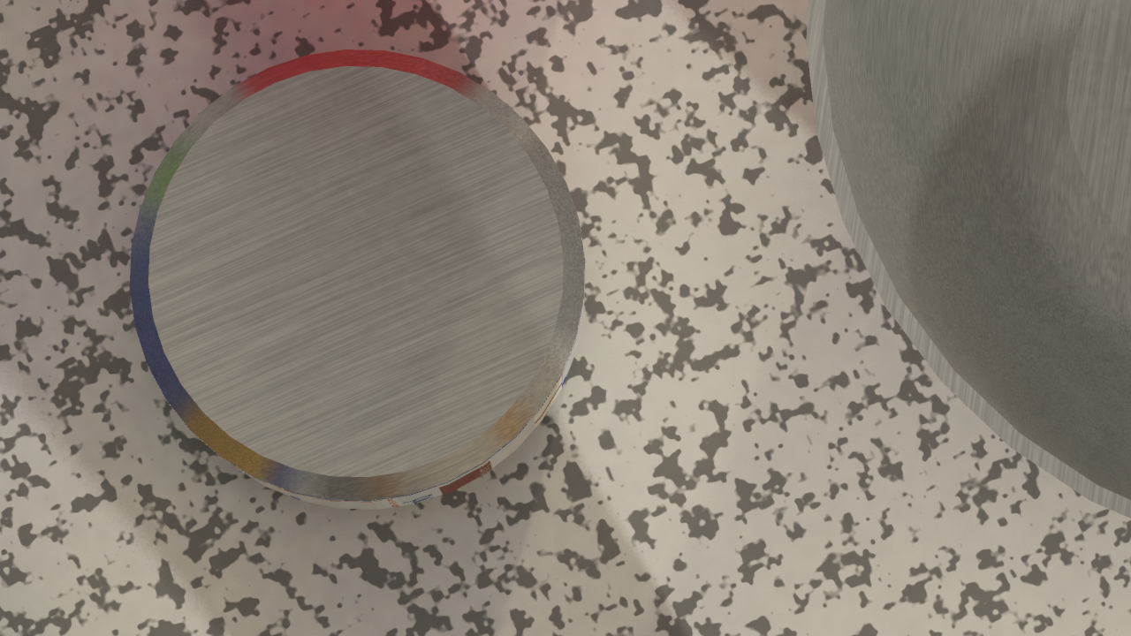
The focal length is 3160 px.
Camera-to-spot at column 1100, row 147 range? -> Approximately 619 millimetres.
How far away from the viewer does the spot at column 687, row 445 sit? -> Approximately 616 millimetres.
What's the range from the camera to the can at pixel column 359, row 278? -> Approximately 585 millimetres.
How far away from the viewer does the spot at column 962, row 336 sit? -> Approximately 579 millimetres.
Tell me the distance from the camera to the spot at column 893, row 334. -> Approximately 619 millimetres.
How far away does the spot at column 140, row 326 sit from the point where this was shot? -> Approximately 586 millimetres.
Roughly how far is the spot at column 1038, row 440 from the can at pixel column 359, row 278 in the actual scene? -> Approximately 128 millimetres.
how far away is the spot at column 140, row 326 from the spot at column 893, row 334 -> Approximately 147 millimetres.
